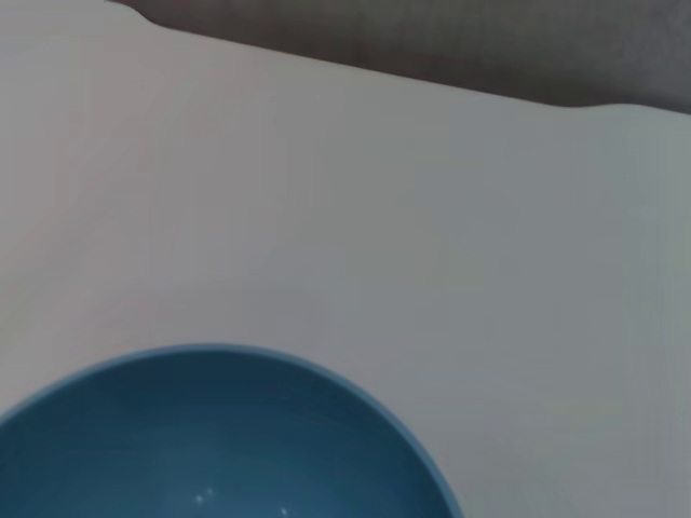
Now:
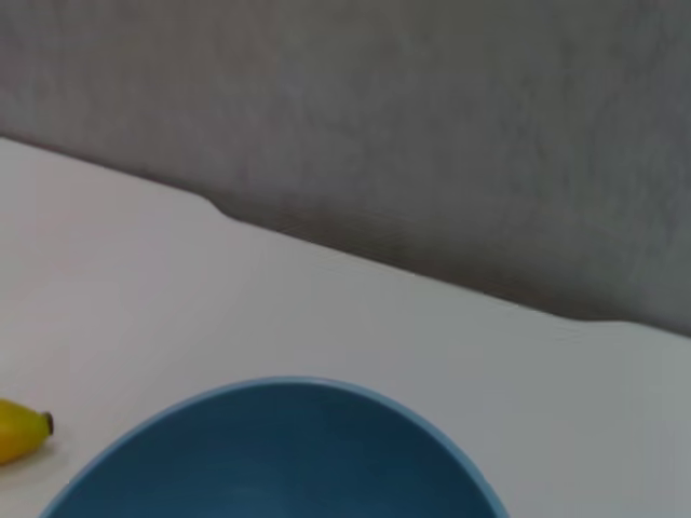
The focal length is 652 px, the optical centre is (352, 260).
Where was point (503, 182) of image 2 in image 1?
out of view
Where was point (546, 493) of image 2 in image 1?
[536, 296]
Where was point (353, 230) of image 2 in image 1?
[305, 26]
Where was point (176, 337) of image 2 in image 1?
[102, 163]
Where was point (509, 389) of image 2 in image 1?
[492, 189]
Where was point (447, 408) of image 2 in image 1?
[422, 216]
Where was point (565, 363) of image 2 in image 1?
[555, 155]
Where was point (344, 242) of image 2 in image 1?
[297, 42]
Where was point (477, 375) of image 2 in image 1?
[456, 177]
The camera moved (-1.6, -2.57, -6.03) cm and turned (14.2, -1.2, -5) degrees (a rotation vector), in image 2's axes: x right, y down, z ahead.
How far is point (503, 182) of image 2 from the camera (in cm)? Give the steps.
Match in image 1: out of view, so can't triangulate
Estimated depth ≈ 52.3 cm
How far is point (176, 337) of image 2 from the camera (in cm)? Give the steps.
Match in image 1: (102, 163)
Lens distortion: small
Corrected for the turn = (102, 163) rotated by (-14.2, 1.2, 5) degrees = (122, 305)
Parallax in x = 122 - 176 = -54 px
Pixels from centre = 122 - 352 = -230 px
Depth = (focal length · move right - pixels from centre · move ahead) / parallax = (652 · (-1.6) - (-230) · (-6.03)) / (-54) = (-1043.2 - 1386.9) / (-54) = -2430.1 / (-54) = 45.0 cm
